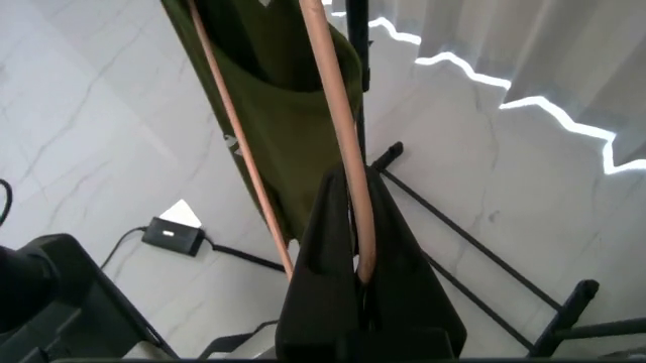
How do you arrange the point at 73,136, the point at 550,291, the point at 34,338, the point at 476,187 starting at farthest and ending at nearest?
1. the point at 73,136
2. the point at 476,187
3. the point at 550,291
4. the point at 34,338

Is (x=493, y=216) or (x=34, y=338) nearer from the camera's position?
(x=34, y=338)

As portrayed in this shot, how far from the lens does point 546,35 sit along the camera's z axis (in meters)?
1.034

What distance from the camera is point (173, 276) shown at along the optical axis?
1.128 meters

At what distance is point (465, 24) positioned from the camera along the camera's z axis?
1.269 meters

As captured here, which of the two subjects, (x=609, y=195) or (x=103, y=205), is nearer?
(x=609, y=195)

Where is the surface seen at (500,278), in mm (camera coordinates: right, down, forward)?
(550, 295, 993)

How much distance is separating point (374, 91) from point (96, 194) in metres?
1.220

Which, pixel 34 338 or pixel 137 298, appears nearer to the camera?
pixel 34 338

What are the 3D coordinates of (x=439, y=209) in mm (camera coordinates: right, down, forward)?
(409, 92, 1125)

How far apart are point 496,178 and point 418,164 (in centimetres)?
26.9

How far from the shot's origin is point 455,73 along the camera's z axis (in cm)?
138.2

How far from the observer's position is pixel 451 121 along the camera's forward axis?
127.9 cm

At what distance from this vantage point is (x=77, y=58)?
1702 millimetres

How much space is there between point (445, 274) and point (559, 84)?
0.791 metres

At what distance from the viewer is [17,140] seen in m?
1.475

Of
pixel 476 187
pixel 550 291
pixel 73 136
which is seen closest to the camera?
pixel 550 291

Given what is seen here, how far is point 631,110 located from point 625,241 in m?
0.413

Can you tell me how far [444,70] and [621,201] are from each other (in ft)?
2.581

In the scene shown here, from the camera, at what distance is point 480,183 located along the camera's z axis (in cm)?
114.5

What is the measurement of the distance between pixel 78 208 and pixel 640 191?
2011 millimetres

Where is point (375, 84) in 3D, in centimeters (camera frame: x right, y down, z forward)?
(24.0, -42.8, 142.0)

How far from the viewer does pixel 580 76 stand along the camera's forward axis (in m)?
1.059
